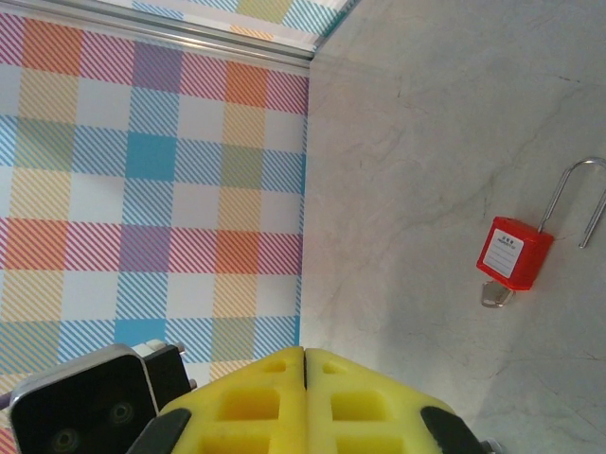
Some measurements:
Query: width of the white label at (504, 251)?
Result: 0.023 meters
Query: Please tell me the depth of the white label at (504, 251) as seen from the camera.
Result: 0.279 meters
